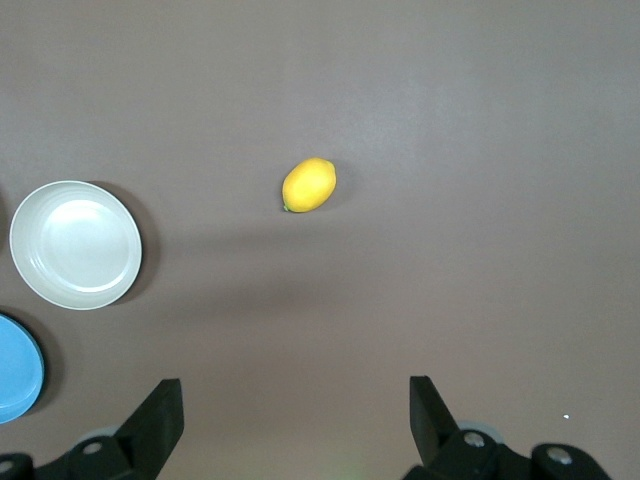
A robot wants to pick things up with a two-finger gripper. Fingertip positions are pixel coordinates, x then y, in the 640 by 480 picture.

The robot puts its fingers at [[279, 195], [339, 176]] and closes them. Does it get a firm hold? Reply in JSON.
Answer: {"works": true}

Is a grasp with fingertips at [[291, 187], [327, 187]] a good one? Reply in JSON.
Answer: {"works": false, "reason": "too_narrow"}

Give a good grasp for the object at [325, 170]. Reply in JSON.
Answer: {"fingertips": [[295, 157], [323, 211]]}

